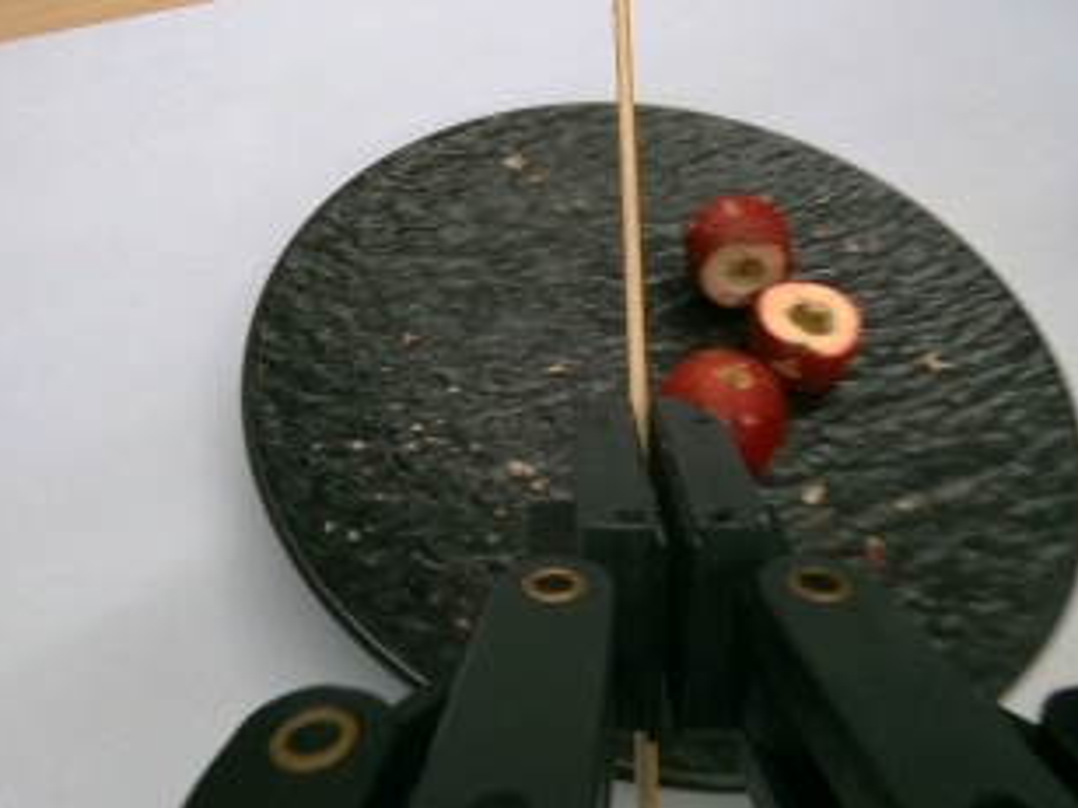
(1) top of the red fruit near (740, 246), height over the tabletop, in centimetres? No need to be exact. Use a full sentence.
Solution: The top of the red fruit near (740, 246) is 4 centimeters above the tabletop.
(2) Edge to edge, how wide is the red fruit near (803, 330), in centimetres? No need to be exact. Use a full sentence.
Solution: A grasp on the red fruit near (803, 330) requires a jaw opening of about 3 centimeters.
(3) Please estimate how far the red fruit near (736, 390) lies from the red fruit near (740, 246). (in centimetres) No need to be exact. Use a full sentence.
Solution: The straight-line distance between the red fruit near (736, 390) and the red fruit near (740, 246) is 5 centimeters.
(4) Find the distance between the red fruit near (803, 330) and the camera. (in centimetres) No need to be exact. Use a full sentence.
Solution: The red fruit near (803, 330) has a depth from the camera of 20 centimeters.
